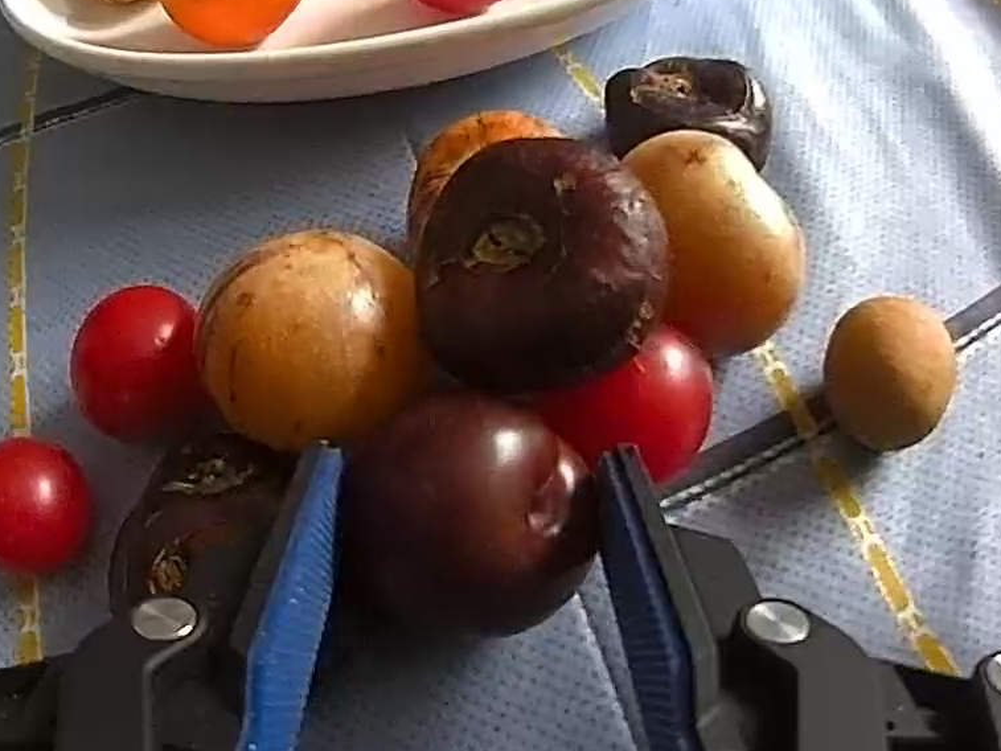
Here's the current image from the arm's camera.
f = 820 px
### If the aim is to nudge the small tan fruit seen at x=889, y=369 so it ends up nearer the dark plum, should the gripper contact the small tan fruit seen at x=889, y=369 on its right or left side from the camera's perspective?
right

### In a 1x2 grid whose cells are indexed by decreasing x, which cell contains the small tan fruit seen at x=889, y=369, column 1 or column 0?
column 0

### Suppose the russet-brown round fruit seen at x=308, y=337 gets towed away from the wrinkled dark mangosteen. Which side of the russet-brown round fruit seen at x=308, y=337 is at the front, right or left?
left

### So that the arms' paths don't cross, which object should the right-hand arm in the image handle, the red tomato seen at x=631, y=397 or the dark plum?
the red tomato

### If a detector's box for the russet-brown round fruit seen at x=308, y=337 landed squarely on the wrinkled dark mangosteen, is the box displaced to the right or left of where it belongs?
right

